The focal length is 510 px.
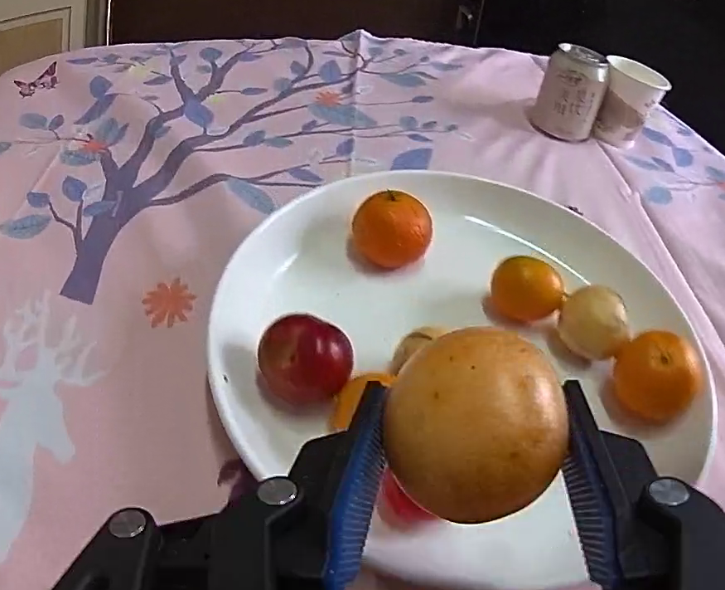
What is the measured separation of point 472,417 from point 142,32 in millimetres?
1203

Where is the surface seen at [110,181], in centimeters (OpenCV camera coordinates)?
(-19.4, -8.0, 34.6)

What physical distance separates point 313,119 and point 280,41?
0.20 meters

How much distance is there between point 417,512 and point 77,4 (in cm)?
119.2

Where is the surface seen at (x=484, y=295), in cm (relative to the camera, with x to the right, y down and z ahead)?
(7.0, 0.0, 28.9)

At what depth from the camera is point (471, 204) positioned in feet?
1.06

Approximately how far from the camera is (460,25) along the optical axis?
1.09 metres

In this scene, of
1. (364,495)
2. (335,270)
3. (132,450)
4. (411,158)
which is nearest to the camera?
(364,495)

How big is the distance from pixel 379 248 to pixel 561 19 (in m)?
1.08

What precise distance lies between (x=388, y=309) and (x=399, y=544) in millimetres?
132

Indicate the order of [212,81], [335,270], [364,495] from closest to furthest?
[364,495], [335,270], [212,81]

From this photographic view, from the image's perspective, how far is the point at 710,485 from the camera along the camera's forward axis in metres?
0.21

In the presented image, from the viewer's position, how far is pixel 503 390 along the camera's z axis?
0.10 m

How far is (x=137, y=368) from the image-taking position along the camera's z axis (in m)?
0.24

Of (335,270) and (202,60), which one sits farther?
(202,60)

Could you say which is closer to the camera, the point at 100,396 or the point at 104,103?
the point at 100,396

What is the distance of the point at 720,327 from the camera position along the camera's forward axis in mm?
292

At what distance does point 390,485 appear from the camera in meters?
0.18

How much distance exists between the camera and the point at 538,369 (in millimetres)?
104

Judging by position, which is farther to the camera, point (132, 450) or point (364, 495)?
point (132, 450)

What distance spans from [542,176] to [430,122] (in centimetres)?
11.8

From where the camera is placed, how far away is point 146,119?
409 millimetres

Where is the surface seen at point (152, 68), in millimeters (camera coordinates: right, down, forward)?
(-239, -236, 484)
